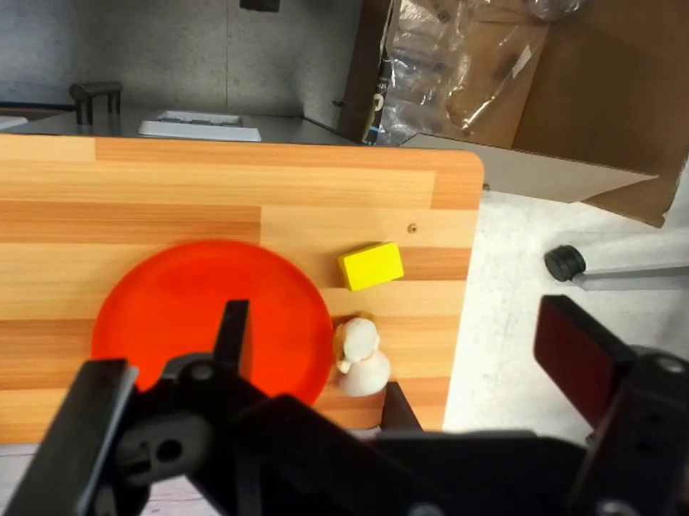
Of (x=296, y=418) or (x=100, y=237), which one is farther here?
(x=100, y=237)

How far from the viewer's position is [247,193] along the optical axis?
15.40 inches

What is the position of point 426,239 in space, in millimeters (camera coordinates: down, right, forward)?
(-15, 66, 433)

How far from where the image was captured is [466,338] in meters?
1.137

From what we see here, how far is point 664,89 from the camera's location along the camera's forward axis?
2.363 feet

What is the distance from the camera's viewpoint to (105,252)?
0.381 metres

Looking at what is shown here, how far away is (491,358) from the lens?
1.165 meters

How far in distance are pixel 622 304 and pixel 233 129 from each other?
1.012 metres

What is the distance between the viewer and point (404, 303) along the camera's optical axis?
445 millimetres

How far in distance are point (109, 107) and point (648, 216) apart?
0.687 m

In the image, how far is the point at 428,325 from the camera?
1.495 ft

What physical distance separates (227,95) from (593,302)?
0.857m

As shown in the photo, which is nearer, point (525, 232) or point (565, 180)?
point (565, 180)

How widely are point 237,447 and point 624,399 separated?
7.1cm

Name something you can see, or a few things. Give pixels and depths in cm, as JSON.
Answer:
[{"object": "yellow block", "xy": [372, 266], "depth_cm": 41.0}]

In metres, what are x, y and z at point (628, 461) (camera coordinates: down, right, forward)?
(0.031, 0.043, 0.083)

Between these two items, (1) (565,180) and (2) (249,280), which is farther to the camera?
(1) (565,180)

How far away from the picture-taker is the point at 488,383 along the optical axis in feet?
3.887
